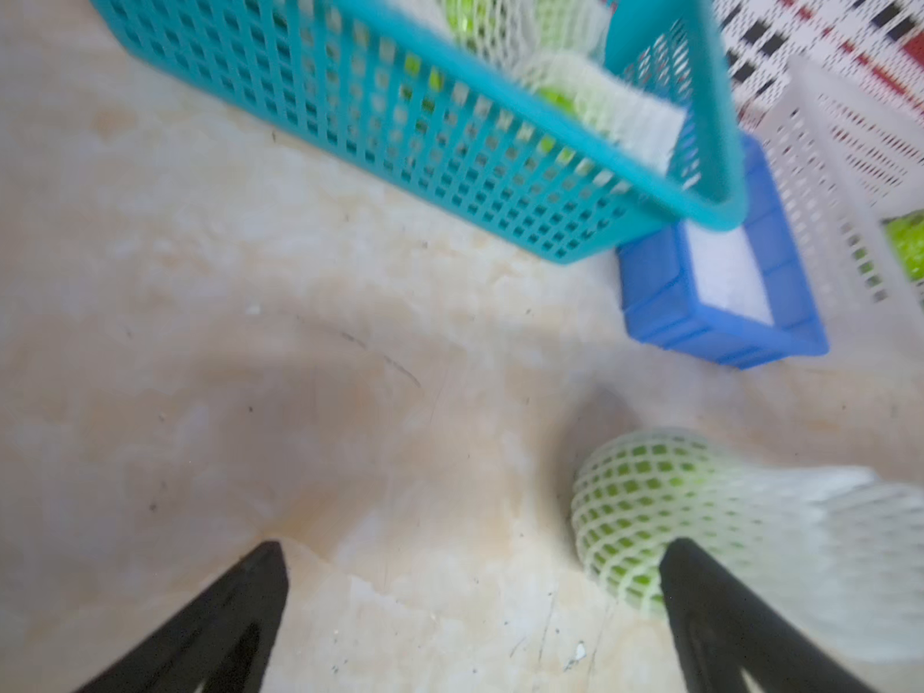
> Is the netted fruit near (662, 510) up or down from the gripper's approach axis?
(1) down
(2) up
(1) down
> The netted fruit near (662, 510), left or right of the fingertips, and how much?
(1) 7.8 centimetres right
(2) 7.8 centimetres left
(1) 7.8 centimetres right
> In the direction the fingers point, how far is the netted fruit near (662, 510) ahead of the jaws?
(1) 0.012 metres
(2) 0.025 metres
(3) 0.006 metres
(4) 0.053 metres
(4) 0.053 metres
